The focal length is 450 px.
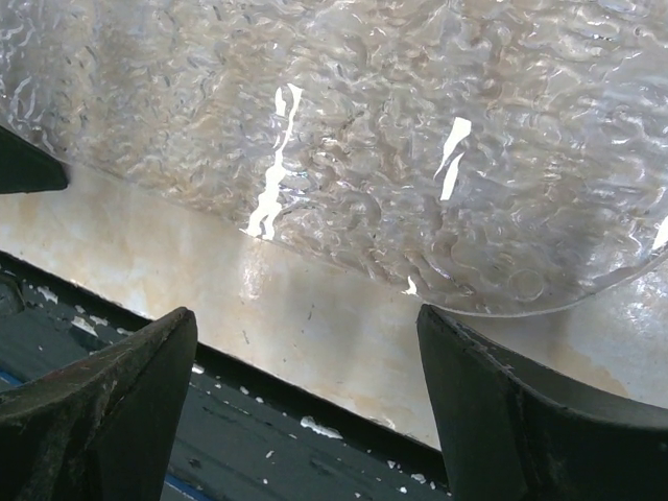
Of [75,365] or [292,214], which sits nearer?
[75,365]

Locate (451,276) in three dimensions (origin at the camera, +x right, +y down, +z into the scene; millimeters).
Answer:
(37, 8, 146)

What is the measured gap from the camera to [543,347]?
0.139 metres

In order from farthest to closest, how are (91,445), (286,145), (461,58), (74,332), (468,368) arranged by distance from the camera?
(74,332)
(286,145)
(461,58)
(468,368)
(91,445)

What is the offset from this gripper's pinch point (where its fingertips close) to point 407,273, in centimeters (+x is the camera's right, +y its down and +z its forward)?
(3.3, -1.4, 0.3)

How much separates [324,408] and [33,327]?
169mm

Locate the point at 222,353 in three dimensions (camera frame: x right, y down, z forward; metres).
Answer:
(-0.047, 0.043, 0.188)

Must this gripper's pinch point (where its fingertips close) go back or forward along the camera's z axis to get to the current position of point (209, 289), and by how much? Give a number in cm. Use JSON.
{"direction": "forward", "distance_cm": 3.6}

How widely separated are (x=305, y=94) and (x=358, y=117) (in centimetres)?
2.1

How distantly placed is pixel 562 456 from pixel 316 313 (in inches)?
4.27

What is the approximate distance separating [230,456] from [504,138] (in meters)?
0.168

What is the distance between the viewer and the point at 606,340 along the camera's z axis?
0.132m

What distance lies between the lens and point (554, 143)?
0.422ft

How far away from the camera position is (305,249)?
0.164 metres

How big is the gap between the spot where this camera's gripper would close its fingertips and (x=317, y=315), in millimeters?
19

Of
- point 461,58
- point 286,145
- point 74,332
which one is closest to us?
point 461,58

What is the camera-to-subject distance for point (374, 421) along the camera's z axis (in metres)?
0.166

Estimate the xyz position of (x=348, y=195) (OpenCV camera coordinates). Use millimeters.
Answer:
(5, -19, 154)

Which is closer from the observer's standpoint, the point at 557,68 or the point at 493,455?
the point at 493,455

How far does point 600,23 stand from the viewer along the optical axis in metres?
0.120

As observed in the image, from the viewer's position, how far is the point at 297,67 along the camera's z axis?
6.04 inches

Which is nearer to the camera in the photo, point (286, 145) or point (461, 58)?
point (461, 58)

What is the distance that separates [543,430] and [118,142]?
0.615ft

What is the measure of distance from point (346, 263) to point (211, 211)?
59 millimetres

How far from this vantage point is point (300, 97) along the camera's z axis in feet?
0.508

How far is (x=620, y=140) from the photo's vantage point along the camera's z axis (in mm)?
123

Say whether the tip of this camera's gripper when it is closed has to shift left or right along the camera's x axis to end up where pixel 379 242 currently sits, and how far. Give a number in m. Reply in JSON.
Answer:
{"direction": "right", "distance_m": 0.024}
